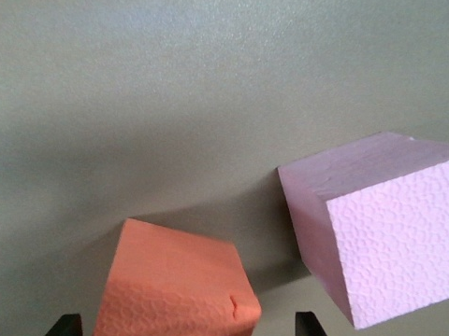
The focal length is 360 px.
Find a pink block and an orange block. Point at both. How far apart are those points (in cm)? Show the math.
Pink block: pixel (386, 205), depth ~ 13.1 cm
Orange block: pixel (181, 310), depth ~ 12.9 cm
Gap across the image ~ 8.4 cm
Depth gap = 13.1 - 12.9 = 0.2 cm
Distance = sqrt(gap across the image**2 + depth gap**2) = sqrt(8.4**2 + 0.2**2) = 8.4 cm
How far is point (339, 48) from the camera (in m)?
0.173
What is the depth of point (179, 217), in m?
0.188
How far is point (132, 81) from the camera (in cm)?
16.6
